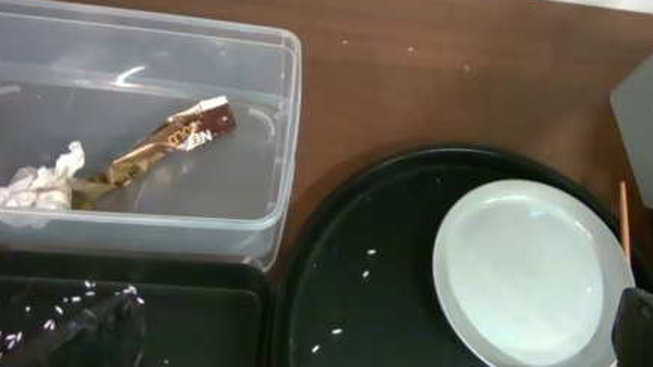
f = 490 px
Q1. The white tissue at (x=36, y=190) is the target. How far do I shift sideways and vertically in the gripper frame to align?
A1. 272 mm left, 123 mm down

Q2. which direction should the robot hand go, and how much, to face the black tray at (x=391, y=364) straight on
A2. 6 mm right, 257 mm down

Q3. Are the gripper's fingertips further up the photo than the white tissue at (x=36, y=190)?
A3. No

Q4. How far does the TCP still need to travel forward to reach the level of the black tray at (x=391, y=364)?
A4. Around 202 mm

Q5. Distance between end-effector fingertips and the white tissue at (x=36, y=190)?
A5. Around 390 mm

